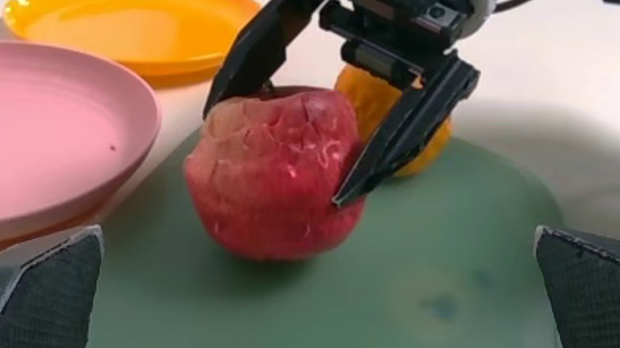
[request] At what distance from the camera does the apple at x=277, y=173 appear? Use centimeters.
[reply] Maybe 22.8 cm.
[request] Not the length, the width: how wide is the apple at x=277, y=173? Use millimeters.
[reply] About 65 mm across.
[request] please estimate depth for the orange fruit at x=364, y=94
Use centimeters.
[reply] 31.5 cm.
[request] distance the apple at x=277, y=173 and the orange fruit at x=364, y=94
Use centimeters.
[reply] Just about 10.8 cm.
